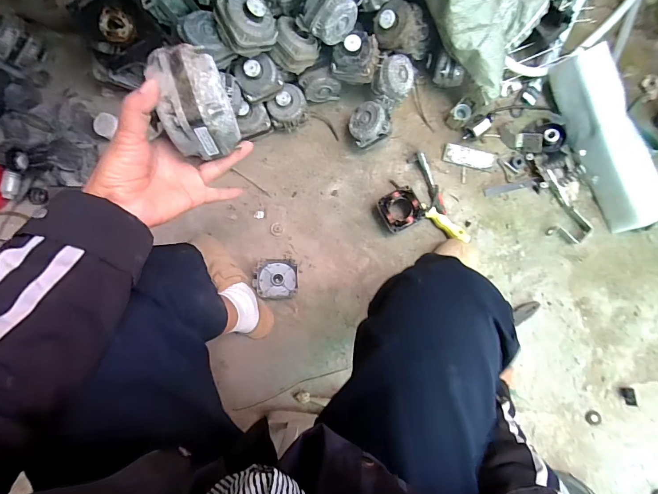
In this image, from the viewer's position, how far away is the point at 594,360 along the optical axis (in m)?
0.691

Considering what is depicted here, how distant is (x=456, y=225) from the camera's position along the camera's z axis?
2.373 feet

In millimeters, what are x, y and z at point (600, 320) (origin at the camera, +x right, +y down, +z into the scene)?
(578, 157, 694)

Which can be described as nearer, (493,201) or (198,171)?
(198,171)

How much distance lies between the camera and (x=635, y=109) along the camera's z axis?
706 millimetres

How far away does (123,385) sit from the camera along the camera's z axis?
34.8 centimetres

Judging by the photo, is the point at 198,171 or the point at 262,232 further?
the point at 262,232

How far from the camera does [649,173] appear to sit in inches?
25.00

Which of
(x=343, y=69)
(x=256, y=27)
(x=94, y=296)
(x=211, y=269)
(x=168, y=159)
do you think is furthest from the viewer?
(x=211, y=269)

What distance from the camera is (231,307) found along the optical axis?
0.636 meters

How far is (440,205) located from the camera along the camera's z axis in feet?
2.419

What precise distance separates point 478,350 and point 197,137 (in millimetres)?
313

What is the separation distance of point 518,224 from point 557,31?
407 millimetres

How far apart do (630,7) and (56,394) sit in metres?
1.126

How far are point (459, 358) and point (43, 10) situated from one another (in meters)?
1.015

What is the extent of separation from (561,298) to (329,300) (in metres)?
0.495

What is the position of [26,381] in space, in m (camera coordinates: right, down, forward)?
(-0.219, 0.098, 0.281)

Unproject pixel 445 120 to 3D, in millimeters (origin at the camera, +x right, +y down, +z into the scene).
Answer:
(257, -276, 743)

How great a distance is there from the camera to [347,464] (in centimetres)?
24.1

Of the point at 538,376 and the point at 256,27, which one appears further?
the point at 538,376

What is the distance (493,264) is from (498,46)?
0.427 metres

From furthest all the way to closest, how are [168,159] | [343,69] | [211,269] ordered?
1. [211,269]
2. [343,69]
3. [168,159]

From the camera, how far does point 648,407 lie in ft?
2.177
